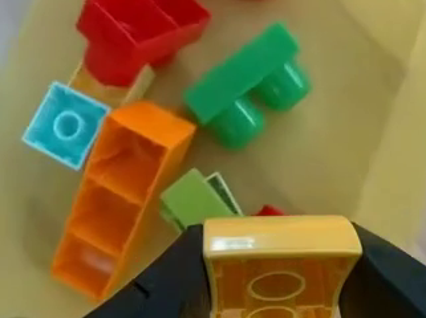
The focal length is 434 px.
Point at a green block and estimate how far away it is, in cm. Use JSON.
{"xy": [245, 85], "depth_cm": 21.6}
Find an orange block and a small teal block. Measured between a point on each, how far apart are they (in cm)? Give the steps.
Orange block: at (116, 198), depth ≈ 20.5 cm
Small teal block: at (65, 125), depth ≈ 20.3 cm
Offset across the image ≈ 4.2 cm
Depth offset = 20.5 - 20.3 = 0.2 cm
Distance = sqrt(offset across the image^2 + depth offset^2) = sqrt(4.2^2 + 0.2^2) = 4.2 cm
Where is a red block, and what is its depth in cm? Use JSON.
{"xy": [142, 20], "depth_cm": 20.5}
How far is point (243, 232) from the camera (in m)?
0.09
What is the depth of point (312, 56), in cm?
25.2
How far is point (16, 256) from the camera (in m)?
0.24
